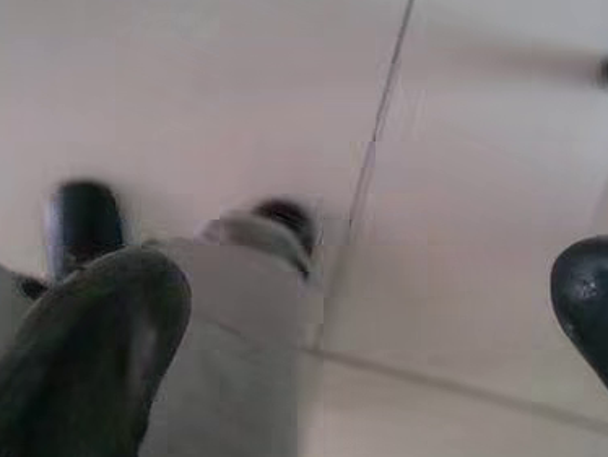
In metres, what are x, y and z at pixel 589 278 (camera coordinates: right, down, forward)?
(0.040, 0.007, 0.091)

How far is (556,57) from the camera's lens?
0.59 metres

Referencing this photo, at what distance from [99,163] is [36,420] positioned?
57.5 centimetres

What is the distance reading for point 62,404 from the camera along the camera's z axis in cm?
6.7

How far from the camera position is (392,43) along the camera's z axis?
0.59 metres

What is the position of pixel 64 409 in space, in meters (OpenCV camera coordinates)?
(-0.024, 0.018, 0.067)

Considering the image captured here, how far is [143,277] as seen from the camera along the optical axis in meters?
0.09

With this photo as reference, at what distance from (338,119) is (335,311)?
178mm

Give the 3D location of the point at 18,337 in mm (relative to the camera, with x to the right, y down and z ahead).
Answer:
(-31, 12, 72)

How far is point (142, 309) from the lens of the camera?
87 millimetres

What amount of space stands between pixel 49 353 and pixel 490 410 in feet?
2.04

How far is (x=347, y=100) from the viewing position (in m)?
0.60

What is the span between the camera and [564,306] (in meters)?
0.10

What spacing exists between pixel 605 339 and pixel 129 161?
564mm

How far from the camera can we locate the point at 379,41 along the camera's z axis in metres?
0.59

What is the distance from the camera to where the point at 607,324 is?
8.7cm
